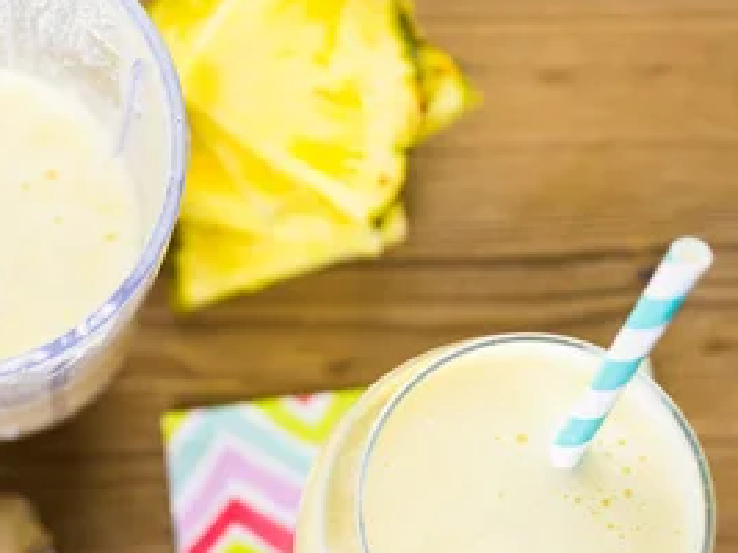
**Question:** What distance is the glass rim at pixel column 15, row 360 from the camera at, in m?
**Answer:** 0.527 metres

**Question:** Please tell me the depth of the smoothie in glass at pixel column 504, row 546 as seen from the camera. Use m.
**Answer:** 0.543 metres

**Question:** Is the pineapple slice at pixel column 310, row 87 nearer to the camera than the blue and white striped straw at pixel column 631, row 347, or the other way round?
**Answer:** the blue and white striped straw

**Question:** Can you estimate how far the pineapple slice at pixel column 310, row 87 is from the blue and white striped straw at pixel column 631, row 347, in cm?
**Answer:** 14.7 centimetres

